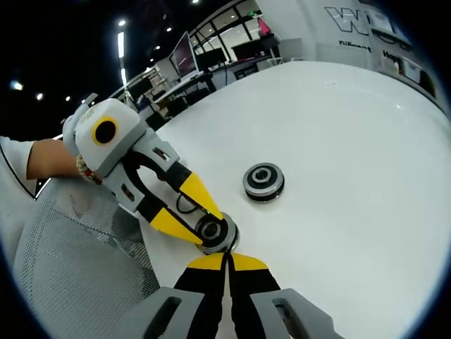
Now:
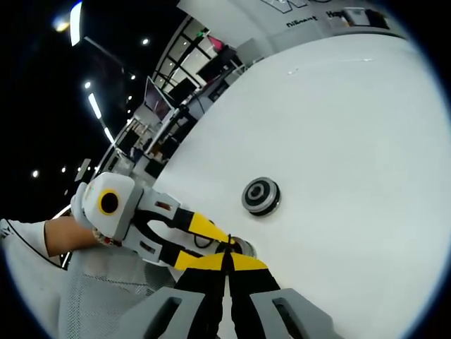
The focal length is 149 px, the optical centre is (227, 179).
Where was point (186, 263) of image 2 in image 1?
[166, 224]
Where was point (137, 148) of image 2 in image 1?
[146, 97]
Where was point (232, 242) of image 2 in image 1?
[220, 218]
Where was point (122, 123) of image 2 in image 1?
[140, 69]
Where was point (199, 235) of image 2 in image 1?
[188, 198]
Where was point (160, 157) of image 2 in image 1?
[165, 112]
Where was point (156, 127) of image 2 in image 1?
[172, 83]
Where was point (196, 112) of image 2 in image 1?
[218, 82]
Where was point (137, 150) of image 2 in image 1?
[145, 99]
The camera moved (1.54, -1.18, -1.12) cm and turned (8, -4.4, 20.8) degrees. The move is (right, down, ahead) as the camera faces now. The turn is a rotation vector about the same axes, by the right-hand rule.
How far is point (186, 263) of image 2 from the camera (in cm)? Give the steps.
Match in image 1: (166, 224)
Lens distortion: too large to triangulate
Depth: about 12.3 cm
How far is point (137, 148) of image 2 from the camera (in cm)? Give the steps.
Match in image 1: (146, 97)
Lens distortion: too large to triangulate
Depth: about 335.3 cm
